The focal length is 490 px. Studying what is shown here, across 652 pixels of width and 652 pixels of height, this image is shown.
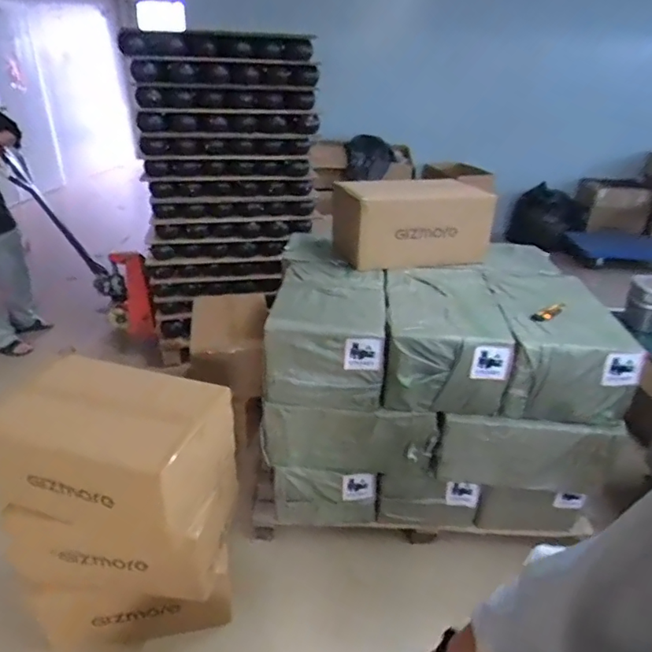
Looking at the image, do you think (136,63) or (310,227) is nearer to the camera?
(136,63)

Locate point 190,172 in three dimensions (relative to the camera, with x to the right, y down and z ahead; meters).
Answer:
(-0.718, -0.810, 2.614)

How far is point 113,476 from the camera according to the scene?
1.112 meters

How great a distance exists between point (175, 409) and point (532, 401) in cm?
101.0

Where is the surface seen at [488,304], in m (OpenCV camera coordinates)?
(0.535, -0.071, 1.625)

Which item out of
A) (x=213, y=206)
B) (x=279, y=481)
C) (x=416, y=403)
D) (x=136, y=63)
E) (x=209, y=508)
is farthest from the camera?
(x=213, y=206)

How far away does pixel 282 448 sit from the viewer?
159.1 cm

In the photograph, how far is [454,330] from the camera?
1.399 m

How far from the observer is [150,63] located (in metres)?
2.306

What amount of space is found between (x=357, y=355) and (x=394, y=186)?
2.338 ft

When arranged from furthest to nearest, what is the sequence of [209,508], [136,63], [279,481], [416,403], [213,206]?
[213,206] → [136,63] → [279,481] → [416,403] → [209,508]

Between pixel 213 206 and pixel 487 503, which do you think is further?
pixel 213 206

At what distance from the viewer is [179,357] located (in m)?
2.718

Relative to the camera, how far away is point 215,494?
1296 mm

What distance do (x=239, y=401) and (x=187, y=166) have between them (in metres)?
1.305

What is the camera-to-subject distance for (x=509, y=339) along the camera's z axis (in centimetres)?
138.8

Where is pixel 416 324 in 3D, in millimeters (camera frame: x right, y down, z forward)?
(263, -6, 1442)

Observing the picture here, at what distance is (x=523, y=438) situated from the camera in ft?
4.920

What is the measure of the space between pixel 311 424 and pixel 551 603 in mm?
1152

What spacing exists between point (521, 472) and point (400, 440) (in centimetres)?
40.8

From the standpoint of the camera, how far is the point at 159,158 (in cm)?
253.9

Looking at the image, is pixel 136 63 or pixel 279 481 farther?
pixel 136 63

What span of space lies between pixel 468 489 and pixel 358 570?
0.544 metres
